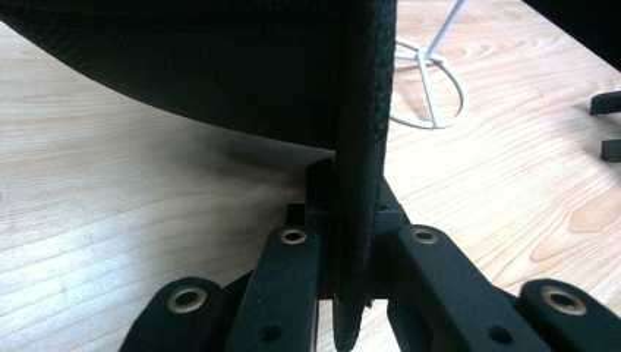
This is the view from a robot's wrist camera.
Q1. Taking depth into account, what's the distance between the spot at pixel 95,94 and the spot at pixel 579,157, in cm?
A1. 42.6 centimeters

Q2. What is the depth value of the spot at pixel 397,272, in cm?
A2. 7.5 centimeters

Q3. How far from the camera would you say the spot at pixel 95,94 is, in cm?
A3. 21.2 centimeters

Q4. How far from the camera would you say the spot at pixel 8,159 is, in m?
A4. 0.173 meters

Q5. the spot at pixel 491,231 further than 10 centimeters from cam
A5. yep

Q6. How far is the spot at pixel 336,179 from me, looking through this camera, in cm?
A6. 10.3 centimeters

